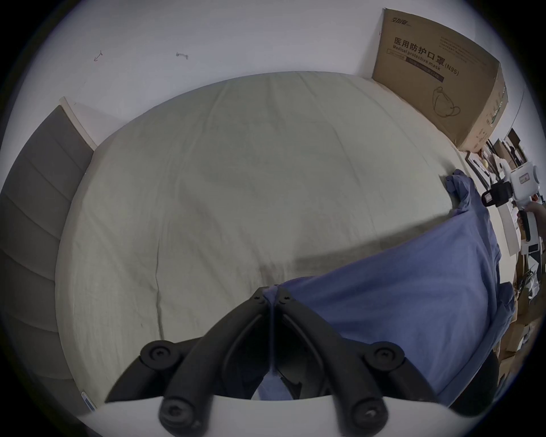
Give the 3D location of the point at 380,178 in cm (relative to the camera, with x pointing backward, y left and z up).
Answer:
(-20.6, -16.2, 6.1)

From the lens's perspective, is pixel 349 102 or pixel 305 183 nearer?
pixel 305 183

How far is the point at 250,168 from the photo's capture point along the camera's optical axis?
221mm

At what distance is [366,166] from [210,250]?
25.1 cm

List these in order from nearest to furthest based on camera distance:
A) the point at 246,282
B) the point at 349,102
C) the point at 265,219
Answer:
1. the point at 246,282
2. the point at 265,219
3. the point at 349,102

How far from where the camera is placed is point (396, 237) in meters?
0.165

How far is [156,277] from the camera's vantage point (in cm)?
15.5

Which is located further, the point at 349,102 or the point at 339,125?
the point at 349,102

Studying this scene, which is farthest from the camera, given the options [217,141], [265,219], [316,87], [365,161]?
[316,87]

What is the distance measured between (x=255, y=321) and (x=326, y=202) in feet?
0.517

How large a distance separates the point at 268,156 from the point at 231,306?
0.205 metres

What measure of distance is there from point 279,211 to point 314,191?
0.053 meters

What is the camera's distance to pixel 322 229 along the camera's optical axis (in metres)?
0.175

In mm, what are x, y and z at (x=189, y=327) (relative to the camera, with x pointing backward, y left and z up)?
(-131, 89, -115)

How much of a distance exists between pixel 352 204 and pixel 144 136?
1.707 feet

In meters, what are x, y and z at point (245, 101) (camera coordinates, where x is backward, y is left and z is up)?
(-0.333, 0.069, 0.294)

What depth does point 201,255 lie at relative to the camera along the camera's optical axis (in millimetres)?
167

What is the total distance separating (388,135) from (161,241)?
455 mm

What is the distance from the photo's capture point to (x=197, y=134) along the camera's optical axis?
276mm

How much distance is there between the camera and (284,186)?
204 mm

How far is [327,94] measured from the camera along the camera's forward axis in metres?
0.350

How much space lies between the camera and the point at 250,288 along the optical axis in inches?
5.91

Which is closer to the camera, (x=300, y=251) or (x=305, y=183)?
(x=300, y=251)
